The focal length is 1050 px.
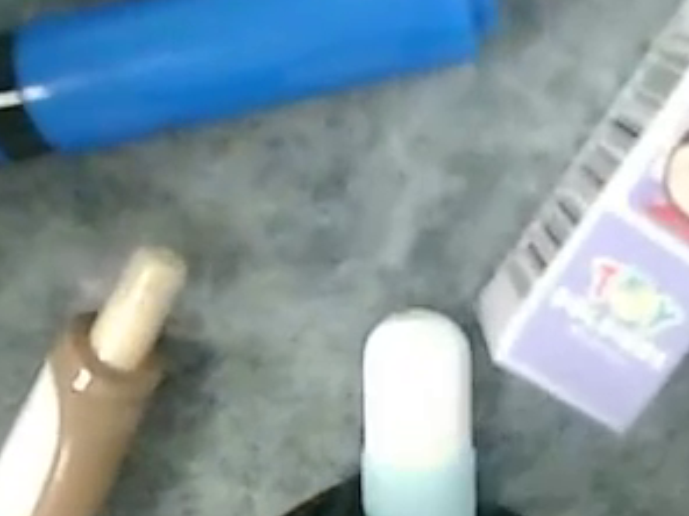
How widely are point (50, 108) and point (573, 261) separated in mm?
49

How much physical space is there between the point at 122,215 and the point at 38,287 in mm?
12

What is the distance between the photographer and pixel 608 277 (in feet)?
0.321

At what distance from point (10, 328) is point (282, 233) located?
0.098 ft

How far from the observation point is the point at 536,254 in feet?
0.339

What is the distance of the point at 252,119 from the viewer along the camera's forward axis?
0.109 metres

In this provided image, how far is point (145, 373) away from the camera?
0.362 ft

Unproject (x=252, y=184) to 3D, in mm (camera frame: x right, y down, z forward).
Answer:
(-9, -7, 111)

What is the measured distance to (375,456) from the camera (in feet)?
0.379

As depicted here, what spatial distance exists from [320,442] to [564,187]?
39 mm

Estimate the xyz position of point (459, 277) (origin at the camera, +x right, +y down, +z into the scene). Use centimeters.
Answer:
(1.2, 0.2, 11.2)

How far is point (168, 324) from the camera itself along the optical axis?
114 mm

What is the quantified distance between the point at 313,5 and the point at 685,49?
34mm

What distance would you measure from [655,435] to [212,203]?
0.175ft

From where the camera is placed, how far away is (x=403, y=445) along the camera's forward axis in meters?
0.114

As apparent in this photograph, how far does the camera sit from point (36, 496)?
0.357 ft

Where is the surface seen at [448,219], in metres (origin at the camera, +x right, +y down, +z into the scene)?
(0.011, -0.004, 0.110)

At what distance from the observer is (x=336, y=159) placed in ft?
0.361
